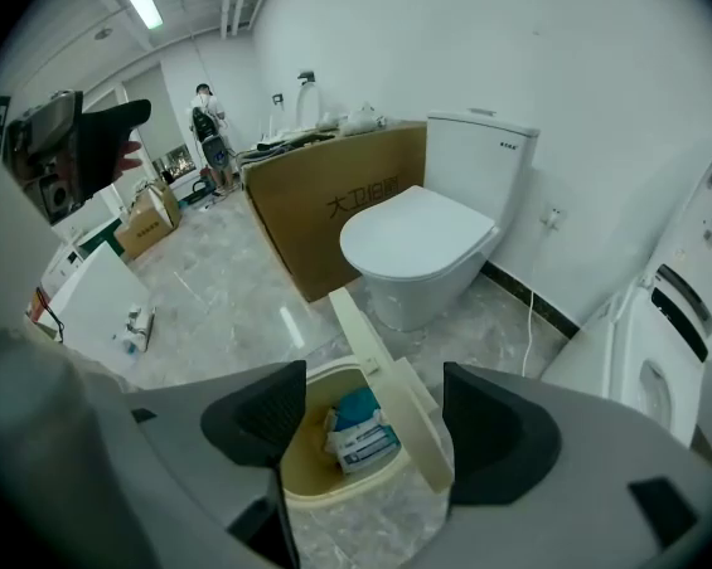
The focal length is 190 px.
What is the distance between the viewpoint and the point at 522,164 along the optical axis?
34.3cm

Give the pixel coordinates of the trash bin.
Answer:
(318, 496)

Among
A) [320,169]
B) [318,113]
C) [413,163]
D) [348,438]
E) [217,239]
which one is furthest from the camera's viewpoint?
[217,239]

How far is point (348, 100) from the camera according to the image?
3.117ft

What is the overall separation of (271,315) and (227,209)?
1.824 m

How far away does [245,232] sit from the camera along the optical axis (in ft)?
4.902

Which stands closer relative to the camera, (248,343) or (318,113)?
(248,343)

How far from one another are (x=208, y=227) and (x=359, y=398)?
2.203 m

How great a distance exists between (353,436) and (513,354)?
673mm

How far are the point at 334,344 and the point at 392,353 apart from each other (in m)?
0.241

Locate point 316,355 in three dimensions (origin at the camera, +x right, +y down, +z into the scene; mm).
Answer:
(-162, 293, 763)

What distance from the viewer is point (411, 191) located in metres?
0.646

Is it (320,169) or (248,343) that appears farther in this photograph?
(248,343)

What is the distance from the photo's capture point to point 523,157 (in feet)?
1.084

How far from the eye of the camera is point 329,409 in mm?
500

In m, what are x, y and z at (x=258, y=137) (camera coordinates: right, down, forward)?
(-1.627, -2.340, 2.440)

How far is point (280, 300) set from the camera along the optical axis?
0.966 metres

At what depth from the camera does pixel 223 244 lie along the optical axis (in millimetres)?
1423
